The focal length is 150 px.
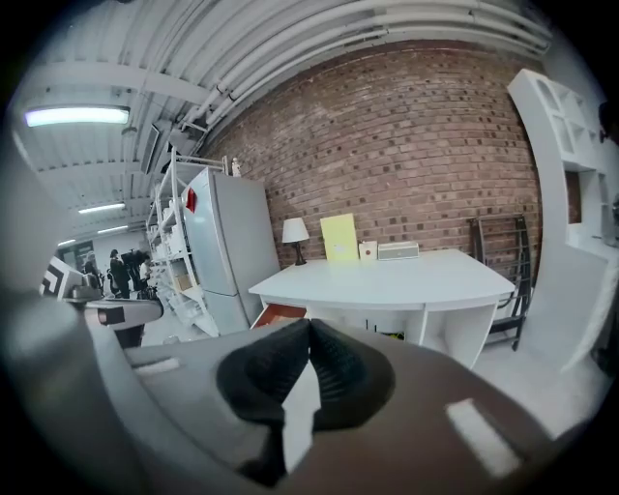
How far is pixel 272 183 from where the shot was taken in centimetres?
125.6

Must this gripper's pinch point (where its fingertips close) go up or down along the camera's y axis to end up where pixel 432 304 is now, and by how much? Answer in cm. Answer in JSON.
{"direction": "down", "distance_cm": 13.7}

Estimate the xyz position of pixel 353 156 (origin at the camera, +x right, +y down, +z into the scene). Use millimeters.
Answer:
(304, -642, 911)

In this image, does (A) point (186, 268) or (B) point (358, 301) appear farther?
(A) point (186, 268)

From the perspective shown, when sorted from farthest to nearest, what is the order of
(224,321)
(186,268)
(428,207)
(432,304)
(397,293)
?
(186,268)
(224,321)
(428,207)
(397,293)
(432,304)

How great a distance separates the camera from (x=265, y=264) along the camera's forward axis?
1160mm

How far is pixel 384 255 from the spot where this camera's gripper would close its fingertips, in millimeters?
867

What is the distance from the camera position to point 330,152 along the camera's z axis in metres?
0.975

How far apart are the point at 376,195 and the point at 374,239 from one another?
0.985 ft

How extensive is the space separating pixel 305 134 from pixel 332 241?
0.897m

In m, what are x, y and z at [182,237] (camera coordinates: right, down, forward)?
(-1.075, -0.082, 0.997)

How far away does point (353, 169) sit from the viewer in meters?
0.935

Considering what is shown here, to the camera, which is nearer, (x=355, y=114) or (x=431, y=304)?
(x=431, y=304)

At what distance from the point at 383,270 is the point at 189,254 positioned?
1466 millimetres

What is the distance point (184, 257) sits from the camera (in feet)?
3.294

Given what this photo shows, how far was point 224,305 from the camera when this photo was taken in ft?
3.084

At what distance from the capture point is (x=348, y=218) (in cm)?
95.0

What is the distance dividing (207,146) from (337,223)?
223.9cm

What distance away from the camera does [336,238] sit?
40.14 inches

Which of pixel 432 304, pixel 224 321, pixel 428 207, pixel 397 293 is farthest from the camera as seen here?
pixel 224 321

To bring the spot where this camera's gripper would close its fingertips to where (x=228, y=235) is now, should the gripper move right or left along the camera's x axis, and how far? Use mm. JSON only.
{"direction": "left", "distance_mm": 523}

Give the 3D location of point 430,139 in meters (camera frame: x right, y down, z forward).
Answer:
(0.783, -0.699, 0.657)

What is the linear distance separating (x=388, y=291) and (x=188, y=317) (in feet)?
6.718

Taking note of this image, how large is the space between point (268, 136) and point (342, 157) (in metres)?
0.784

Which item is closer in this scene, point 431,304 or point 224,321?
point 431,304

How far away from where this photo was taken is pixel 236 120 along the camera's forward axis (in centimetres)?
130.8

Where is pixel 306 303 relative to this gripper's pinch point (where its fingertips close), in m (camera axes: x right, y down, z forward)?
(-0.011, 0.189, 0.501)
